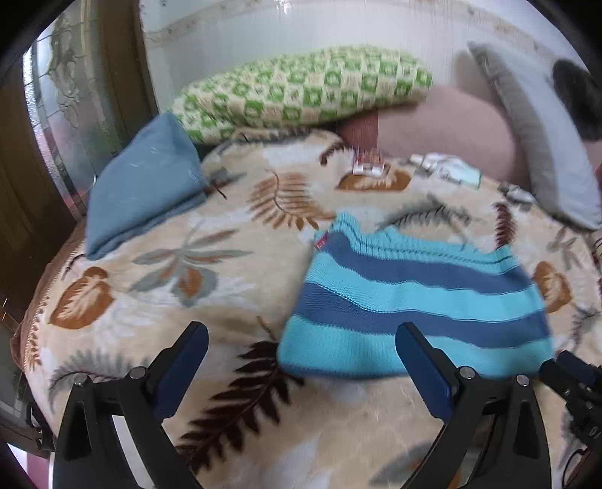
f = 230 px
Question: closest to cam between the spot at (291,81) and the spot at (268,308)?
Answer: The spot at (268,308) is closer to the camera.

Question: Would you say the spot at (282,351) or the spot at (211,108) is farther from the camera?
Answer: That's the spot at (211,108).

Question: Can you tell how far the spot at (321,162) is from the camera?
Answer: Close to 0.440 metres.

Question: What is the depth value of the spot at (248,104)?
Answer: I'd estimate 0.392 metres.

Question: depth from camera for the spot at (494,197)
Answer: Looks like 0.370 metres.

Question: What distance is there between the spot at (268,308) and the spot at (211,108)?
Answer: Estimated: 0.444 metres.

Question: Please compute the straight-line distance between the spot at (248,104) and the spot at (291,81).
Answer: Around 0.101 metres.

Question: From the spot at (494,197), how far is the spot at (282,351)?
Answer: 0.538 metres

